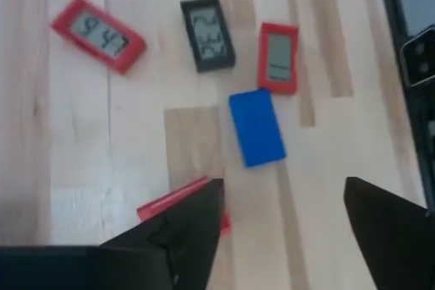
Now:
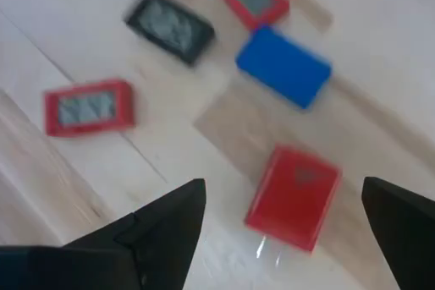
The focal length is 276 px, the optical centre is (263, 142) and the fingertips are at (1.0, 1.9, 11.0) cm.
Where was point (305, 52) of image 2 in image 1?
[278, 132]
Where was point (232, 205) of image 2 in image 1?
[140, 189]
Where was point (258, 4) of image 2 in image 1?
[277, 74]
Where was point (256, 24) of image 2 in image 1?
[264, 84]
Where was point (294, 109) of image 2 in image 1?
[241, 161]
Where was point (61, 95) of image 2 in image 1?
[87, 8]
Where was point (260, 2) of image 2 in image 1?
[279, 74]
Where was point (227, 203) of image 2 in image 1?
[139, 184]
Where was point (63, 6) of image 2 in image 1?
out of view
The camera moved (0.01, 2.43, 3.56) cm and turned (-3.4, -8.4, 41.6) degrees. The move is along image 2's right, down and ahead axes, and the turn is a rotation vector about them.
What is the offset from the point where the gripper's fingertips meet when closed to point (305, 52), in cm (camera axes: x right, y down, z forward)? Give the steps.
In image 1: (278, 132)
Lens distortion: small
Corrected for the turn = (278, 132) rotated by (3.4, 8.4, -41.6) degrees = (299, 95)
Disparity in y = 95 - 52 = 43 px
Pixels from centre = 95 - 142 = -47 px
Depth = (focal length * move down - pixels from centre * move ahead) / disparity = (276 * 2.43 - (-47) * 3.56) / 43 = (670.68 - (-167.32)) / 43 = 838 / 43 = 19.5 cm
Right of the camera = (x - centre x) * depth / focal length = (305 - 263) * 19.5 / 276 = 3.0 cm
Down from the camera = (y - centre y) * depth / focal length = (52 - 142) * 19.5 / 276 = -6.4 cm
From the fingertips = (right, down, depth) - fingertips = (3.0, -6.4, 19.5) - (1.0, 1.9, 11.0) = (2.0, -8.3, 8.5) cm
Would the fingertips close on that exact spot? no
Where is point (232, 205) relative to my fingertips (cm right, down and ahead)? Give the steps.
In image 1: (140, 189)
Lens distortion: small
Corrected for the turn = (140, 189) rotated by (3.4, 8.4, -41.6) degrees = (236, 224)
Disparity in y = 224 - 205 = 19 px
Pixels from centre = 224 - 142 = 82 px
Depth = (focal length * move down - pixels from centre * move ahead) / disparity = (276 * 2.43 - 82 * 3.56) / 19 = (670.68 - 291.92) / 19 = 378.76 / 19 = 19.9 cm
Right of the camera = (x - centre x) * depth / focal length = (232 - 263) * 19.9 / 276 = -2.2 cm
Down from the camera = (y - centre y) * depth / focal length = (205 - 142) * 19.9 / 276 = 4.5 cm
From the fingertips = (right, down, depth) - fingertips = (-2.2, 4.5, 19.9) - (1.0, 1.9, 11.0) = (-3.2, 2.6, 8.9) cm
Would the fingertips close on that exact spot? no
